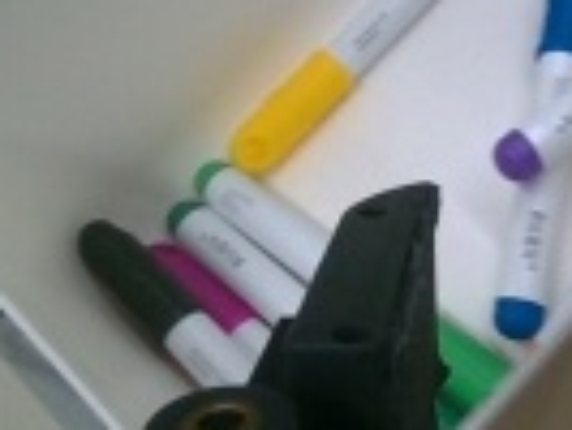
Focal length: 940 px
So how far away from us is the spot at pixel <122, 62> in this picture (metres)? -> Somewhere near 0.292 meters.
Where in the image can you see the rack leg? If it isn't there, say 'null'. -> null
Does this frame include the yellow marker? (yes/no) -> yes
